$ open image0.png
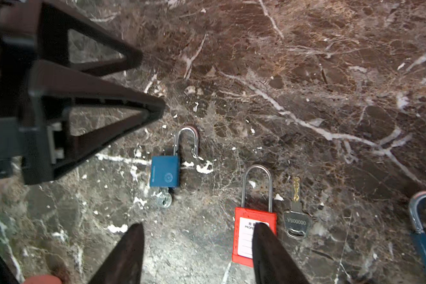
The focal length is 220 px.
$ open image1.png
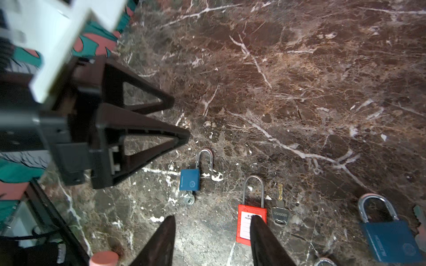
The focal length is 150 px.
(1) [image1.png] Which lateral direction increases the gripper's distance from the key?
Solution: left
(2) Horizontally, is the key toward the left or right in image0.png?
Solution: right
